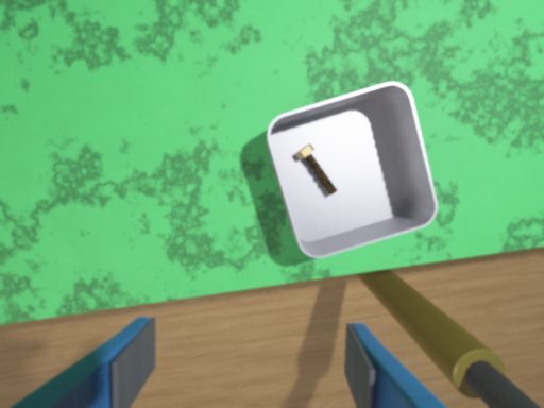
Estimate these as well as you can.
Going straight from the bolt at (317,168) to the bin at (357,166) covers 70 mm.
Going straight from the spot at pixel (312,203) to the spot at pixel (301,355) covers 1186 mm.
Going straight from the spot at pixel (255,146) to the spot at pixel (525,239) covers 470 mm.
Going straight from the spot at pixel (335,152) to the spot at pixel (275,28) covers 206 mm.
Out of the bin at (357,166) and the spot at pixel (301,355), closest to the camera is the bin at (357,166).
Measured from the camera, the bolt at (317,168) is 486 mm away.
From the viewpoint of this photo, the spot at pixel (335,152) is 503 mm away.
